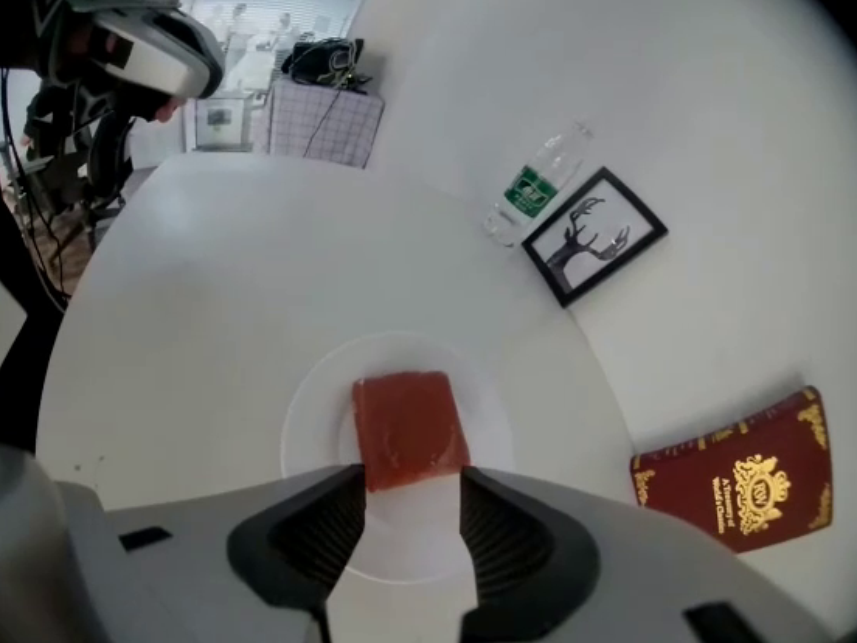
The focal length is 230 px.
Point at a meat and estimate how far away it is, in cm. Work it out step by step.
Pixel: (409, 430)
Endpoints: (399, 373), (420, 480)
Size in pixels = sqrt((420 - 399)^2 + (480 - 373)^2) = 109 px
Physical size ≈ 6.0 cm
Depth = focal length * physical size / size in pixels = 230 * 6.0 / 109 = 12.7 cm
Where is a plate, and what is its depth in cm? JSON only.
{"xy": [409, 544], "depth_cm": 11.0}
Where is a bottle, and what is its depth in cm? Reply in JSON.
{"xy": [558, 160], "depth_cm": 23.3}
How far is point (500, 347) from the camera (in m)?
0.228
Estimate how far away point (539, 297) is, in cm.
32.3
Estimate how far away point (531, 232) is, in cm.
37.9
